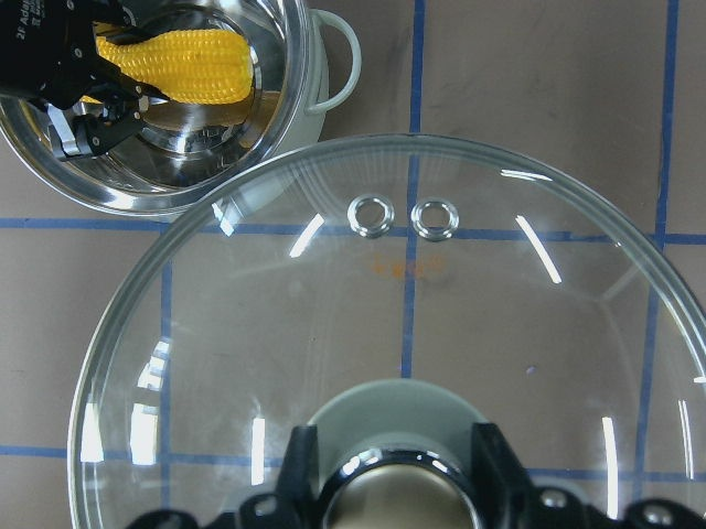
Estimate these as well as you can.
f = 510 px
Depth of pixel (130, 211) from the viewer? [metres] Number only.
0.370
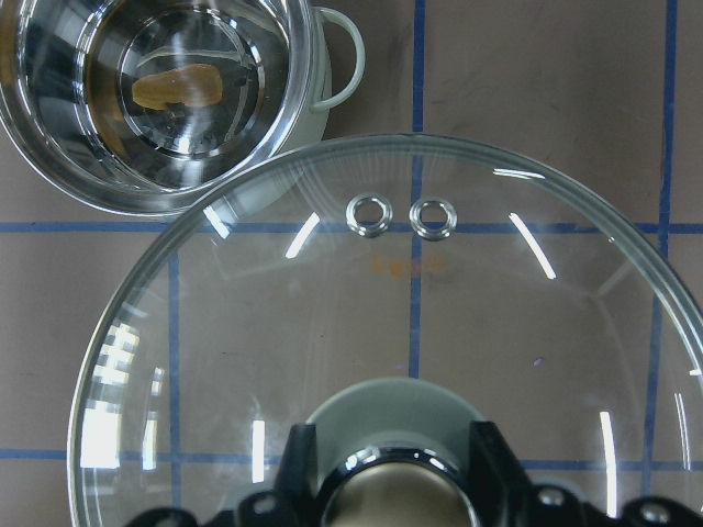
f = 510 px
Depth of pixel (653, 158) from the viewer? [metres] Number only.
0.477
